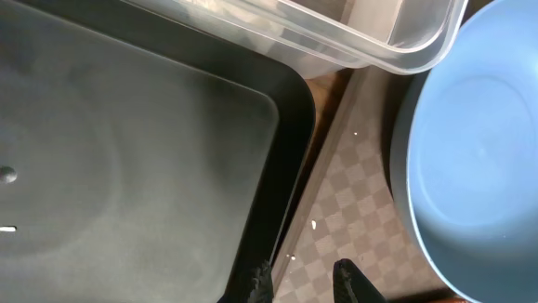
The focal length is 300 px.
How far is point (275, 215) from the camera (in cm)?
17.1
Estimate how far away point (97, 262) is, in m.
0.17
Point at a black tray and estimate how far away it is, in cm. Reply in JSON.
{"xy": [158, 120], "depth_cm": 16.7}
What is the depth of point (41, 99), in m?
0.15
